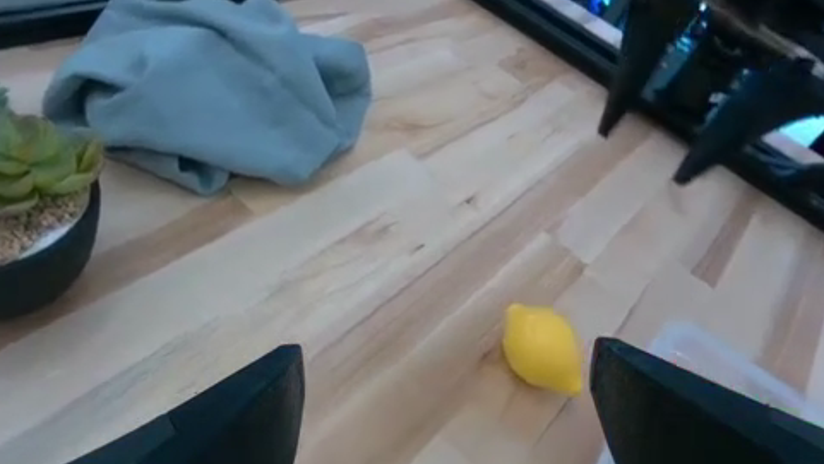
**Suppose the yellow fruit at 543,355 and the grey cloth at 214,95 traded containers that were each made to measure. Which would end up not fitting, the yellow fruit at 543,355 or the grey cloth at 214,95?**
the grey cloth

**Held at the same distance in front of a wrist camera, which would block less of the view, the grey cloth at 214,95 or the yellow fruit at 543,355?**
the yellow fruit

